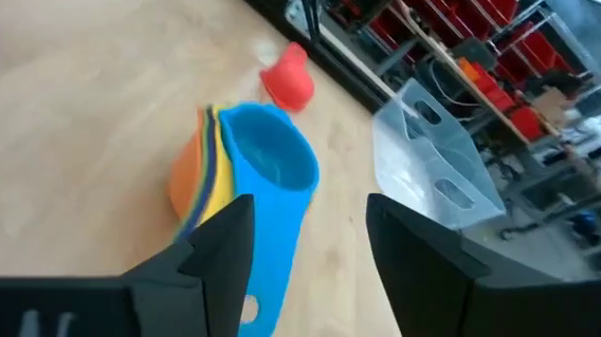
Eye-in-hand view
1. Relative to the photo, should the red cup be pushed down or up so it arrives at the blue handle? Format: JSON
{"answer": "down"}
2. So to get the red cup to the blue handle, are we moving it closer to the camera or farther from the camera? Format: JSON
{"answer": "closer"}
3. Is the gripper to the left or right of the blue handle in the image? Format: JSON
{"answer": "right"}
